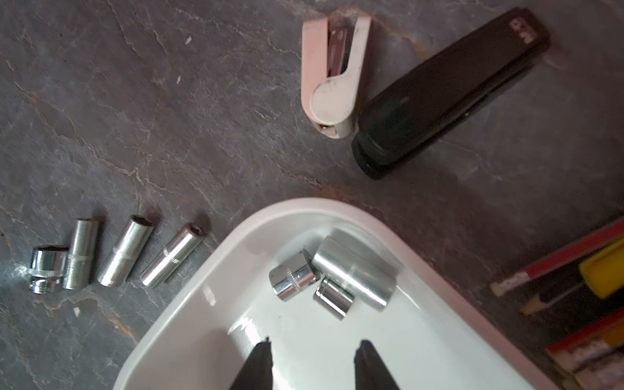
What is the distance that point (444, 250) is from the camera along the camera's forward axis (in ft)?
0.538

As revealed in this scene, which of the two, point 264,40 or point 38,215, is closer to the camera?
point 264,40

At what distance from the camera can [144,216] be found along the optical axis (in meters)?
0.212

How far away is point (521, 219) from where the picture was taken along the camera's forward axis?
158mm

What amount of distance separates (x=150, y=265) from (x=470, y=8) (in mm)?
264

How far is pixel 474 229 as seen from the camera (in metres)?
0.162

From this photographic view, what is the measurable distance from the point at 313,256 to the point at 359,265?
3.0 centimetres

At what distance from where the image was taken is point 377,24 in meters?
0.188

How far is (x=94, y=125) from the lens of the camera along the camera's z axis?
23.1 cm

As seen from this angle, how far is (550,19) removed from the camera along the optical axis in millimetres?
167

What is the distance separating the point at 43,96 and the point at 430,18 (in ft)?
1.056

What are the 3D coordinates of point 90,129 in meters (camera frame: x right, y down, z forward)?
(-0.186, -0.051, 0.231)

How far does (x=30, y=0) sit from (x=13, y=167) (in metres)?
0.149

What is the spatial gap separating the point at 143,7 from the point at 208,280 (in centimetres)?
22.7

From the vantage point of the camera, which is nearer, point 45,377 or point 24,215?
point 45,377

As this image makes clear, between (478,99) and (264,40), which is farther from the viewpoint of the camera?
(264,40)

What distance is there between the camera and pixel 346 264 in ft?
0.514

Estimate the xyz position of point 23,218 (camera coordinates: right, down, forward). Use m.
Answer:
(-0.250, 0.019, 0.237)

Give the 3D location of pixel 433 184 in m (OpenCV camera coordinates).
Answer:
(0.074, -0.006, 0.170)

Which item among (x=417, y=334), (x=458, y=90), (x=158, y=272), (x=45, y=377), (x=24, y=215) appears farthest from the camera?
(x=24, y=215)

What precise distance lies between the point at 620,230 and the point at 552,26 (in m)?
0.113

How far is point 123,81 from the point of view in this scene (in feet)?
0.752

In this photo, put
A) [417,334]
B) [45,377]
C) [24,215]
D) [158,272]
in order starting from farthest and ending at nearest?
1. [24,215]
2. [45,377]
3. [158,272]
4. [417,334]
